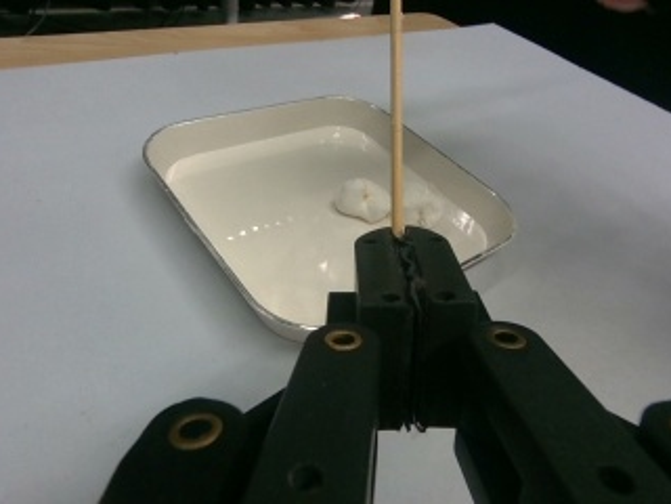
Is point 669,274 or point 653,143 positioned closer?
point 669,274

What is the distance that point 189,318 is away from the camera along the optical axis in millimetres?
181

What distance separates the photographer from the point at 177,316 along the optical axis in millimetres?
181

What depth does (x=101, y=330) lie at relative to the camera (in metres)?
0.171

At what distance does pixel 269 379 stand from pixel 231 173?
0.407 ft

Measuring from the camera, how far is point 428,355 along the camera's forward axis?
0.251 feet

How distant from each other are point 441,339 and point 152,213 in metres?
0.181

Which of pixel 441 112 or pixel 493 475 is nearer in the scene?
pixel 493 475

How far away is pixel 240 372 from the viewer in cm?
16.8

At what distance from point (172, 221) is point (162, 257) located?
2.3 cm

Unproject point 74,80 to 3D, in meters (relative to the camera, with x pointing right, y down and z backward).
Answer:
(-0.165, -0.108, -0.294)

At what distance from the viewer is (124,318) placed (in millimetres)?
177

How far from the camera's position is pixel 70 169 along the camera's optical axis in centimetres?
23.3

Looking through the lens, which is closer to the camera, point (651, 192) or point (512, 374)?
point (512, 374)

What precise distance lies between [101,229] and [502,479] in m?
0.198

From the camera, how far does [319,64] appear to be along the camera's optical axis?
37.5 centimetres

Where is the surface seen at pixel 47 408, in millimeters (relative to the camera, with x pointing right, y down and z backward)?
(-92, 50, -149)
